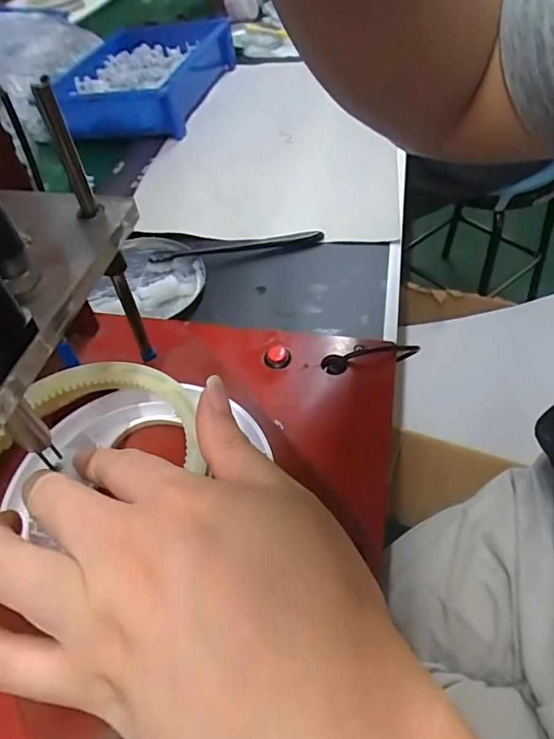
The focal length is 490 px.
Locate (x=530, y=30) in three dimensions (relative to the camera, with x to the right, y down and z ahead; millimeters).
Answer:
(115, -154, 220)

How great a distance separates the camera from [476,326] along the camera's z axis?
1022 mm

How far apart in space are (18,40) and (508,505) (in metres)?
0.89

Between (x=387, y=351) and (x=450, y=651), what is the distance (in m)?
0.26

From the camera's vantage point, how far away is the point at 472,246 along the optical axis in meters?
1.63

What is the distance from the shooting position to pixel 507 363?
99.0 centimetres

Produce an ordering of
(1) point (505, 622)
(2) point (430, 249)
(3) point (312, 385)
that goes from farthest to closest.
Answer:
(2) point (430, 249) > (1) point (505, 622) > (3) point (312, 385)

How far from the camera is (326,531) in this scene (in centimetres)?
17.1

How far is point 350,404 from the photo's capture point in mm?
312

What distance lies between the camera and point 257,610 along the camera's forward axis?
143 mm

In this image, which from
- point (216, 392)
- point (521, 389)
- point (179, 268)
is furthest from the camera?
point (521, 389)

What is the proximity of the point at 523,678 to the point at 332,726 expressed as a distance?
0.33 m

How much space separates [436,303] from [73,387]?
0.90m

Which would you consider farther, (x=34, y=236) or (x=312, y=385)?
(x=312, y=385)

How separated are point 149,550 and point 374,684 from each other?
76 millimetres

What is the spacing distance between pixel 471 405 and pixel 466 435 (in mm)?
62

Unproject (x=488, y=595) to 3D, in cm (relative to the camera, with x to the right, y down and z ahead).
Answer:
(17.2, 18.4, 39.5)

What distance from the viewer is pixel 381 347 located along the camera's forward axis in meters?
0.34

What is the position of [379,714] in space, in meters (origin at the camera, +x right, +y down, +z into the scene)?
(0.027, 0.090, 0.127)

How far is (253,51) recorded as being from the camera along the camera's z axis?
85.4 centimetres

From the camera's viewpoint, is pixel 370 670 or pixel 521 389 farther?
pixel 521 389

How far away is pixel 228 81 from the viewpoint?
0.80m

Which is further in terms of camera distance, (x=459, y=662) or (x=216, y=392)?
(x=459, y=662)
